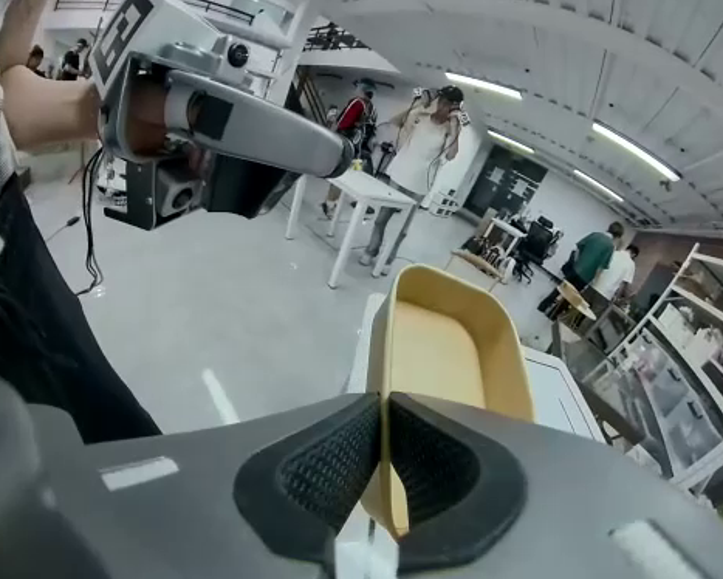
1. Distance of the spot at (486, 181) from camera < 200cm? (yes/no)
no
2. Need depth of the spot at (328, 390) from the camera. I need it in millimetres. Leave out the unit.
1178
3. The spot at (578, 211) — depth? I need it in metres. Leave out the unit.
4.243
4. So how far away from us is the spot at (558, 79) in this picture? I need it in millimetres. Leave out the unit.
1690
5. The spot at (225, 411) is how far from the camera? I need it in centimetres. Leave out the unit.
91.6
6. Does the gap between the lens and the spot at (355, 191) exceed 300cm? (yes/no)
no
